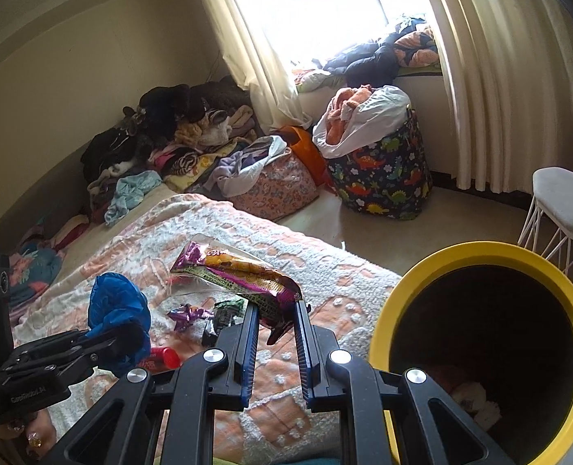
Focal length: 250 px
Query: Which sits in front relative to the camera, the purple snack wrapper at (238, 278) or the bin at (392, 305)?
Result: Closer: the purple snack wrapper
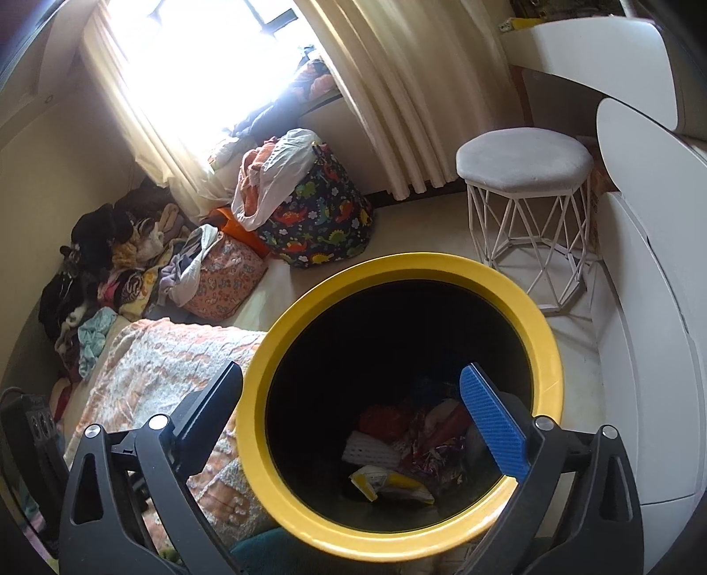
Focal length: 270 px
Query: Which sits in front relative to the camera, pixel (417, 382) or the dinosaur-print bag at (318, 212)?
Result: Closer: pixel (417, 382)
